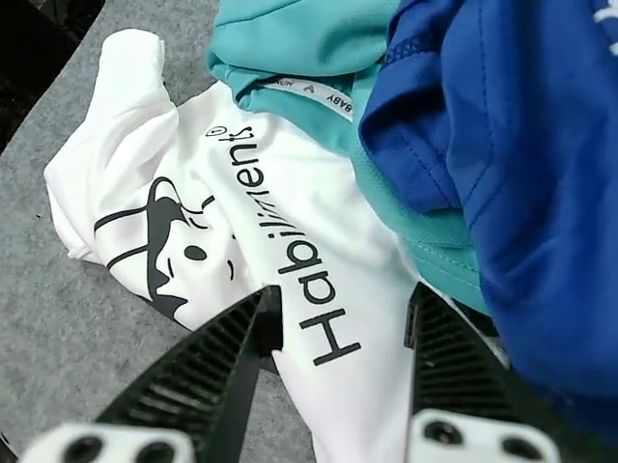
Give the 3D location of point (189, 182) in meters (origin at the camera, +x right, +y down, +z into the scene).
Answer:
(-0.055, -0.023, 0.226)

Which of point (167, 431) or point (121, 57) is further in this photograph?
point (121, 57)

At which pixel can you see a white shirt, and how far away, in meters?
(194, 203), 0.218 meters

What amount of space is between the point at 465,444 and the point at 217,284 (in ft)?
0.457

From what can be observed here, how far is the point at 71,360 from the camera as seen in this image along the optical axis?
272 millimetres

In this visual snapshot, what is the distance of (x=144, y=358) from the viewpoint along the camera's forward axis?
25.3 centimetres

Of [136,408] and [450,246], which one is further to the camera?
[450,246]

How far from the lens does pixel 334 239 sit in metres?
0.190

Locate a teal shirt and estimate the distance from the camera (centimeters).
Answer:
(291, 49), 20.8 centimeters

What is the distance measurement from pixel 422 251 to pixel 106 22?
0.314m

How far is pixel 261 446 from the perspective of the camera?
0.214 m

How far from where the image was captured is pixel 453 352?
0.098 metres

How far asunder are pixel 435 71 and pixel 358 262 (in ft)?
0.257

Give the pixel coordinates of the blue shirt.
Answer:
[541,145]

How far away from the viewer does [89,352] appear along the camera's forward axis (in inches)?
10.58

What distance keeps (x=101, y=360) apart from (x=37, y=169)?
160mm

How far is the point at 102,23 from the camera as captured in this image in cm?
34.9

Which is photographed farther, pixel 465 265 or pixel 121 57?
pixel 121 57

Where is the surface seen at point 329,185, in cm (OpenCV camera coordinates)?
(1.5, -1.9, 20.2)

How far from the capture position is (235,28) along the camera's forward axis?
236mm
